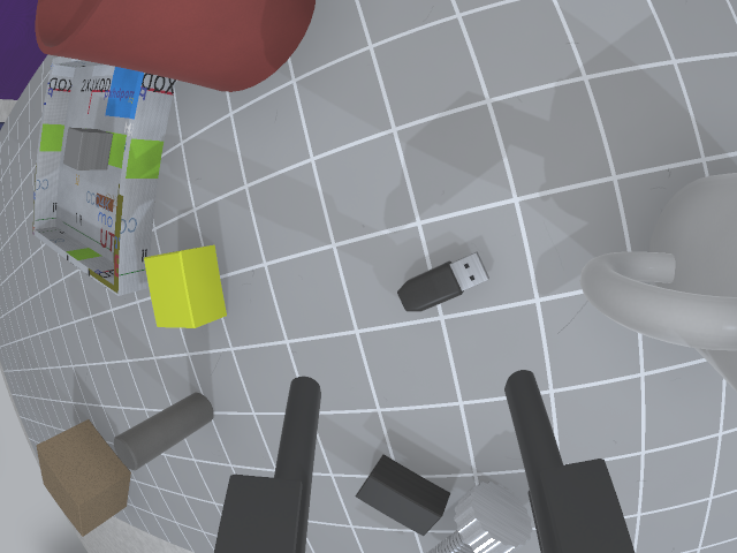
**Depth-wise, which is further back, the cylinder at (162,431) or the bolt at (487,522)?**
The cylinder is deeper.

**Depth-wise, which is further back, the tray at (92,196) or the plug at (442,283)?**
The tray is deeper.

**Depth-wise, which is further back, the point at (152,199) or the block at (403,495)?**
The point at (152,199) is deeper.

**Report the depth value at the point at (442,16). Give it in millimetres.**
Close to 146 mm.

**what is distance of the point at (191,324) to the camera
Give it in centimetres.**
The depth is 19.5 cm.

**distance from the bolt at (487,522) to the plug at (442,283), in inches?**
Looks like 4.2 in.

